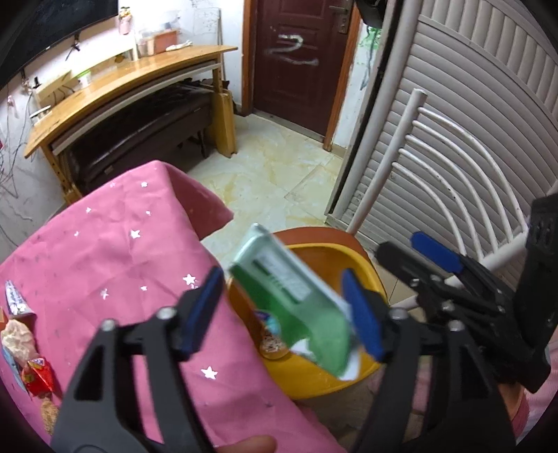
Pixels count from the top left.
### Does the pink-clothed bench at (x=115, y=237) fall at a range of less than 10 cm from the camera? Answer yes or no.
no

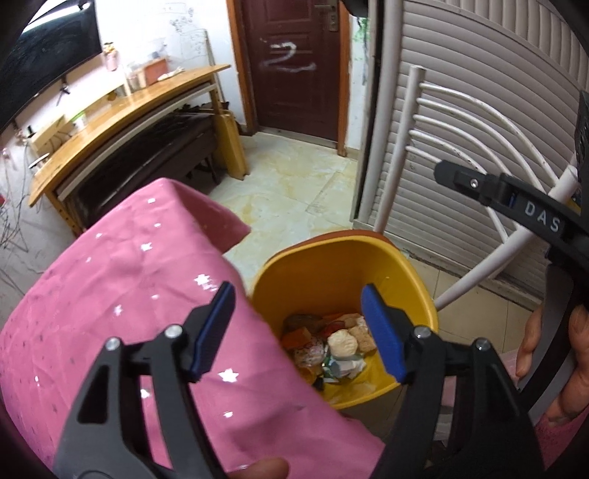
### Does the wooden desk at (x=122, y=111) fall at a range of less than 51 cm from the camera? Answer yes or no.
no

